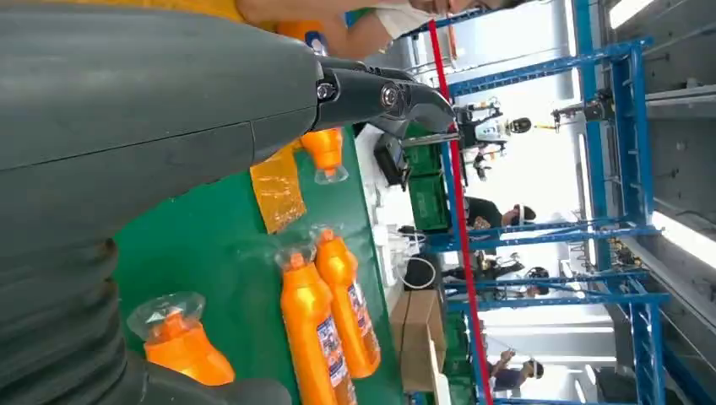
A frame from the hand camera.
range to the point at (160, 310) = 31.2 centimeters
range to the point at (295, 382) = 54.3 centimeters
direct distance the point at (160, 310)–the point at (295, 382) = 30.0 centimeters
